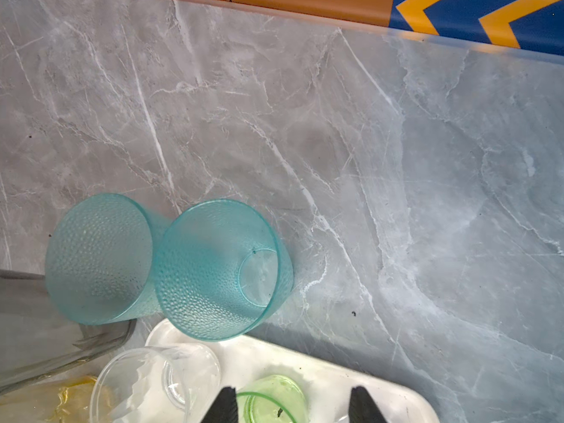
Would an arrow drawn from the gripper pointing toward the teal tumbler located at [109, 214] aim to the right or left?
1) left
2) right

1

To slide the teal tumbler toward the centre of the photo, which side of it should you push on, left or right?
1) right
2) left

2

